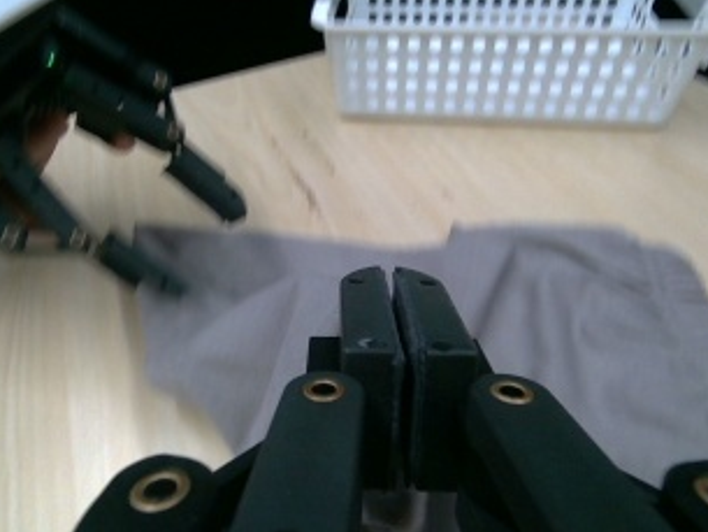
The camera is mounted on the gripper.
How far into the scene is the cloth near (562, 307), counting from the camera? Report lengths in meters.
Answer: Roughly 0.260 metres
the spot at (370, 319) or the spot at (196, 317) nearer to camera
Answer: The spot at (370, 319)
Where along the depth axis is the spot at (546, 379), counting from the camera? Report lengths in meters.
Answer: Roughly 0.233 metres
Who is nearer to the camera, the spot at (330, 240) or the spot at (121, 351)?
Answer: The spot at (121, 351)
